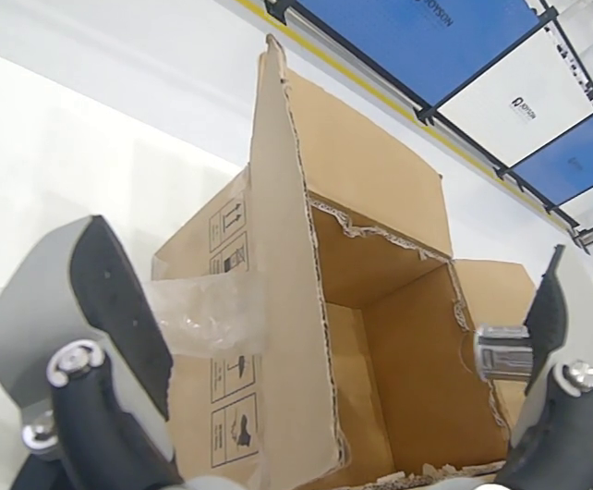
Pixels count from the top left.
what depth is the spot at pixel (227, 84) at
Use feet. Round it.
6 feet
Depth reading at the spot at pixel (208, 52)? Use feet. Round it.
6 feet
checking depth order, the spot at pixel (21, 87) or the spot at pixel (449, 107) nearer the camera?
the spot at pixel (21, 87)
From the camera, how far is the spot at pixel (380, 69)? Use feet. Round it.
9 feet
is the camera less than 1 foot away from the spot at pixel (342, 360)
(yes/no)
no
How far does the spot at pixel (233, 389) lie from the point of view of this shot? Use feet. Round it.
1 foot
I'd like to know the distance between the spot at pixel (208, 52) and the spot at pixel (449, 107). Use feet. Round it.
7 feet
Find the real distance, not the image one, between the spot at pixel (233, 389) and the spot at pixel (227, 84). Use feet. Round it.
6 feet
